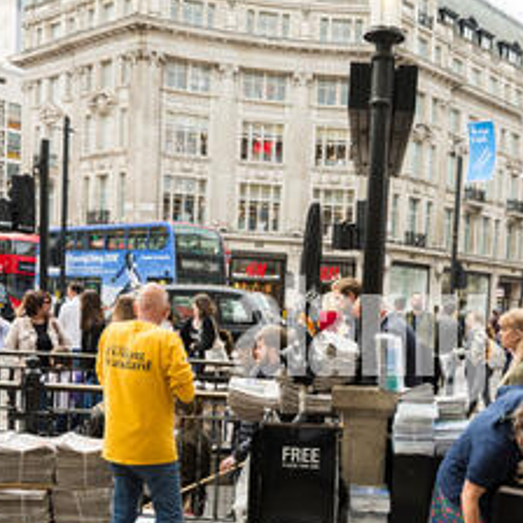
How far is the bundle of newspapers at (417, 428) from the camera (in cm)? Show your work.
Opposite edges: (412, 400), (412, 455)
Actual span ≈ 33.1 cm
Span in the image = 455 − 400 = 55 px
Focal length ≈ 790 px
Depth = focal length × actual span ÷ span in the image = 790 × 33.1 ÷ 55 = 475.4 cm
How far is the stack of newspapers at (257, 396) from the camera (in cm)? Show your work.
Opposite edges: (226, 399), (280, 399)
Actual span ≈ 31.8 cm
Span in the image = 280 − 226 = 54 px
Depth = focal length × actual span ÷ span in the image = 790 × 31.8 ÷ 54 = 465.2 cm
